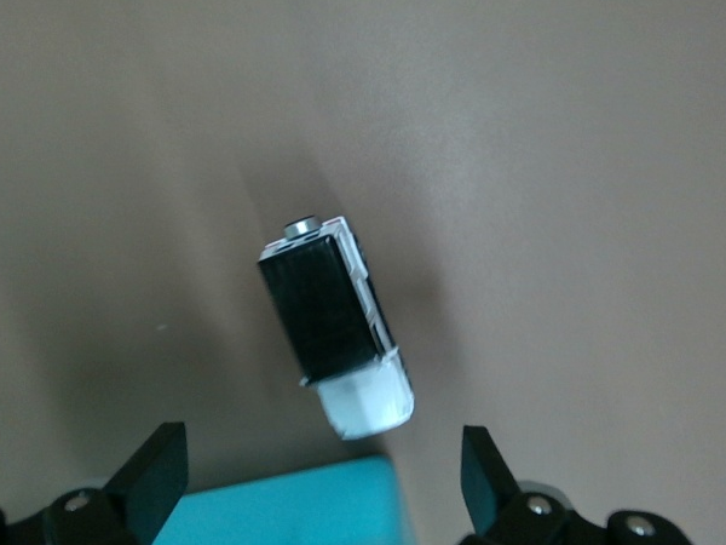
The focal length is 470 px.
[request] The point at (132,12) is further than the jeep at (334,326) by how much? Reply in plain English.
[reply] By about 4.2 cm.
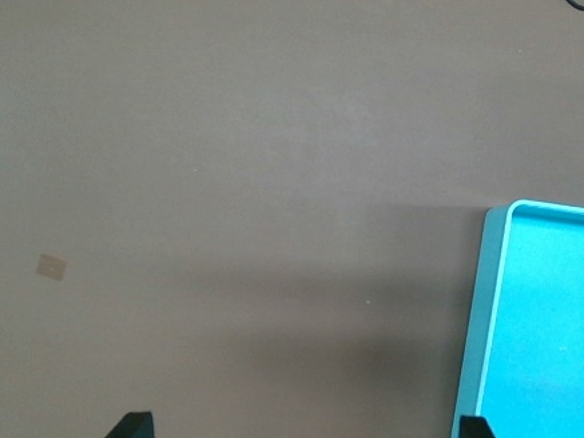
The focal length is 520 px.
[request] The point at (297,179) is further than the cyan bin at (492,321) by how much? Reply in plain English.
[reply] By about 10.6 cm.
